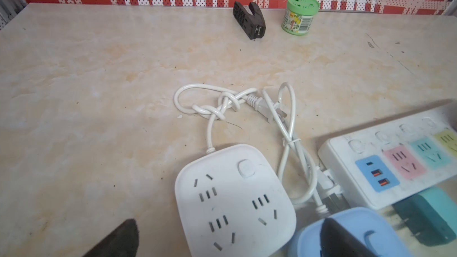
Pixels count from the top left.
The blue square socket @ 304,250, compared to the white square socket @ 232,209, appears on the right side in the image.
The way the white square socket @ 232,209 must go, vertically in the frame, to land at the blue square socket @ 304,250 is down.
